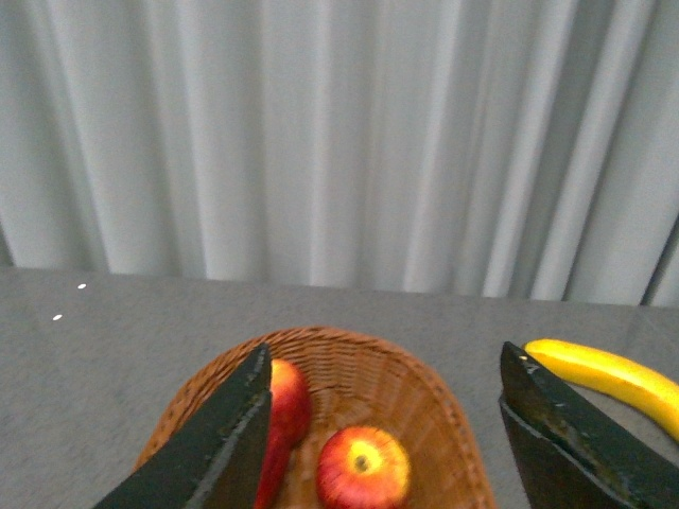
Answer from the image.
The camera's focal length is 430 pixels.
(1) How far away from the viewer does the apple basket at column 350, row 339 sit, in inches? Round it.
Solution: 16 in
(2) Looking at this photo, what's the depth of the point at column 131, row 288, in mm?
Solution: 606 mm
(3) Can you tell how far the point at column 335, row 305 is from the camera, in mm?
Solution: 594 mm
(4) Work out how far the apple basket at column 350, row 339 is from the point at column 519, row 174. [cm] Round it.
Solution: 33 cm
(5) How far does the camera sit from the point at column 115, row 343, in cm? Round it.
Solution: 50 cm
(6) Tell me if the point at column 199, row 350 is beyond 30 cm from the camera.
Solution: yep
